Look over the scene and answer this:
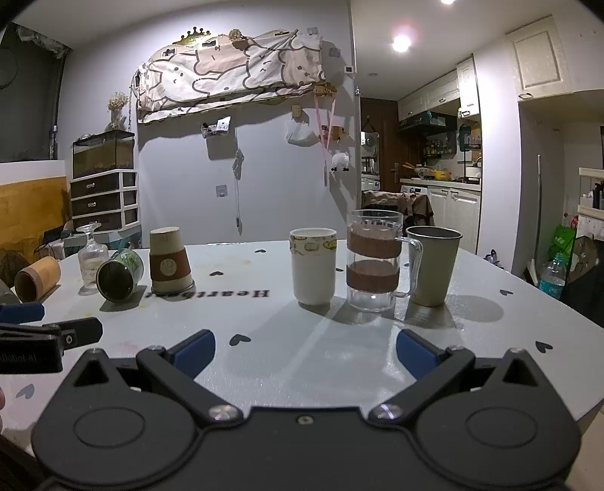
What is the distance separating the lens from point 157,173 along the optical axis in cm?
121.4

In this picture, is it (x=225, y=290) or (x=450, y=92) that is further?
(x=450, y=92)

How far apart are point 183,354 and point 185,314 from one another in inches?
11.47

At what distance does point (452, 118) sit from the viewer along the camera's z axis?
2474mm

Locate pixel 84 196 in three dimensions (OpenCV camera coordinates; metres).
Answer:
(-1.062, -0.314, 0.991)

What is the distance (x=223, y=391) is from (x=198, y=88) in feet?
4.416

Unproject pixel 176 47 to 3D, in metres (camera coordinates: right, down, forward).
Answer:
(-0.682, -1.109, 1.009)

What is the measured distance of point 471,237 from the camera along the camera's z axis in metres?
1.902

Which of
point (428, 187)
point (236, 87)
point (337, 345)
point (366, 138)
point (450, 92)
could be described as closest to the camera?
point (337, 345)

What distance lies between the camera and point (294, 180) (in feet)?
4.224

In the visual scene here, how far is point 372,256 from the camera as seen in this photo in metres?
0.344

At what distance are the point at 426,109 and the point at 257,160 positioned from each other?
2193 millimetres

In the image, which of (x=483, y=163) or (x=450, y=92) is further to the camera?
(x=450, y=92)

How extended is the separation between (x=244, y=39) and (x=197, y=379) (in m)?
1.456

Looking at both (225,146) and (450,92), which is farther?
(450,92)

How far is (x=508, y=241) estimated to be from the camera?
1.466 metres

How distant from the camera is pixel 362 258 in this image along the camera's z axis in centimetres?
35.1

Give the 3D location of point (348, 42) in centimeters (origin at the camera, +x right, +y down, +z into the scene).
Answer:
(20.1, -110.4, 108.6)

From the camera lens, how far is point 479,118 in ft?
5.422

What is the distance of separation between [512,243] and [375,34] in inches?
67.29

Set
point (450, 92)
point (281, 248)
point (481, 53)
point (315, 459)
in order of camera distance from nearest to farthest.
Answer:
1. point (315, 459)
2. point (281, 248)
3. point (481, 53)
4. point (450, 92)

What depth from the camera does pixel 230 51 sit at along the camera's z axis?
1045mm

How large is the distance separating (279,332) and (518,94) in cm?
185.7
